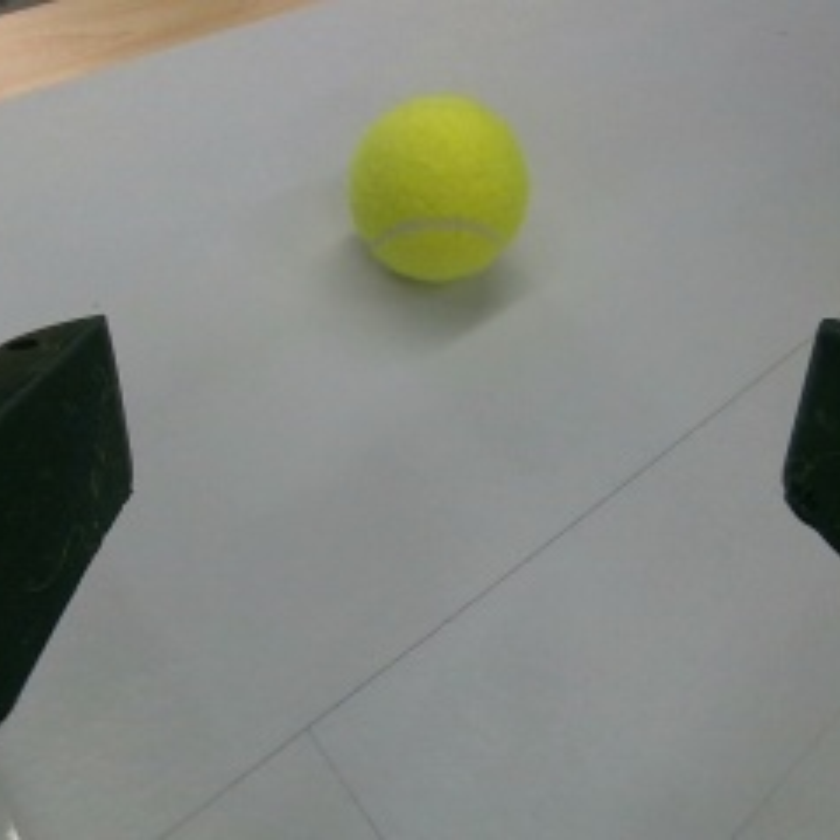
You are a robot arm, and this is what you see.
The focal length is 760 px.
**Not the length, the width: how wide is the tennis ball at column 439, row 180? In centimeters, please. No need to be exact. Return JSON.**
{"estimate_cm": 6}

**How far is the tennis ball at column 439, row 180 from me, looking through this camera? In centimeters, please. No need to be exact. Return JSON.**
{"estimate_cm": 25}

